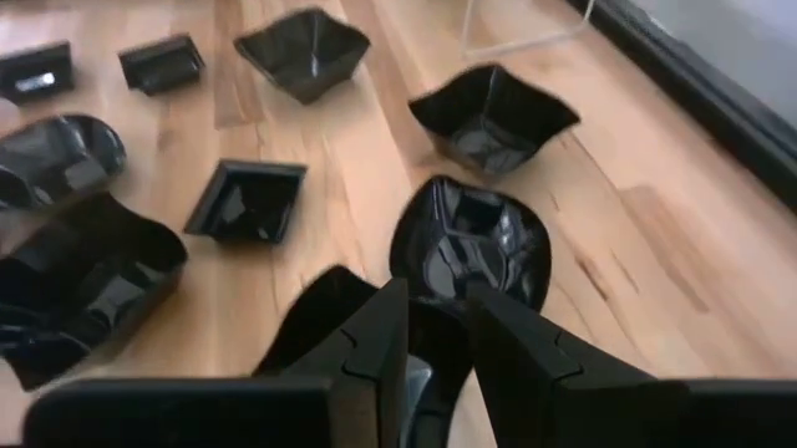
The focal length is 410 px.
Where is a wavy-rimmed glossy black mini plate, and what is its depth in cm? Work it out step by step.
Location: (90, 274)
Edges: (36, 231), (123, 340)
Apparent span = √((123 − 36)² + (340 − 231)²) = 139 px
Actual span ≈ 7.8 cm
Depth = focal length × actual span / apparent span = 410 × 7.8 / 139 = 23.0 cm
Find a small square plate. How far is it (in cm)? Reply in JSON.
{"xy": [244, 207], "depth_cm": 26.1}
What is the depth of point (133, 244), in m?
0.236
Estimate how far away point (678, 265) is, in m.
0.238
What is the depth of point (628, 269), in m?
0.237
